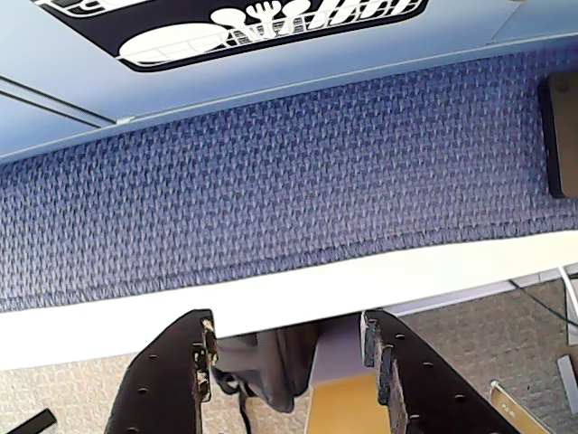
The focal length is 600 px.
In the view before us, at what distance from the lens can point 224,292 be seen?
0.896 ft

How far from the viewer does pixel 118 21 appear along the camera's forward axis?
14.6 cm

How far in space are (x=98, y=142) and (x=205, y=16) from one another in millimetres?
116

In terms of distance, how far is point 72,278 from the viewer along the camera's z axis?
260 mm

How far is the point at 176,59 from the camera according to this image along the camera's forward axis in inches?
7.12

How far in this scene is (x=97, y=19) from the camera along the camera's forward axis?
142mm

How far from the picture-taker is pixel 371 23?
18.2 centimetres

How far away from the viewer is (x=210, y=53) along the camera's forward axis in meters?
0.183

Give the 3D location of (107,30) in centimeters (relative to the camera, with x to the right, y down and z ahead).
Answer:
(-5.2, -4.8, 15.0)

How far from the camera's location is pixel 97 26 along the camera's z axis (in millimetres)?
147

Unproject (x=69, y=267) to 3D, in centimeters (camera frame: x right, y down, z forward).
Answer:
(-10.7, 2.4, 25.9)

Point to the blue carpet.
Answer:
(272, 180)
